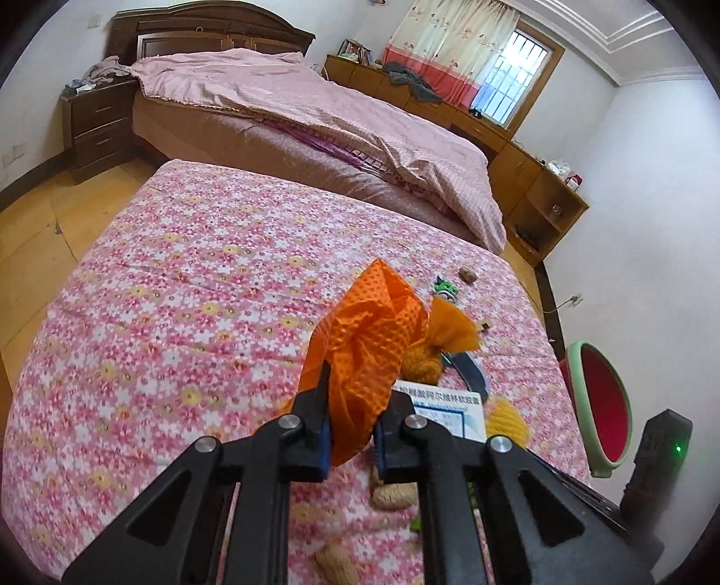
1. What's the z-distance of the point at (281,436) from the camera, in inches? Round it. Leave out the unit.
3
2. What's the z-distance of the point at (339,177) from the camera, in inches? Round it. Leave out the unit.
29
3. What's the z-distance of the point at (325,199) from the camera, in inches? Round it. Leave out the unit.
13
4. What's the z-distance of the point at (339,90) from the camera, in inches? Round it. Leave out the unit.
62
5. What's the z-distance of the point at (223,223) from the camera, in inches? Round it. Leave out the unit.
9
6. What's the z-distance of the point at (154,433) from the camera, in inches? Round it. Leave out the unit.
4
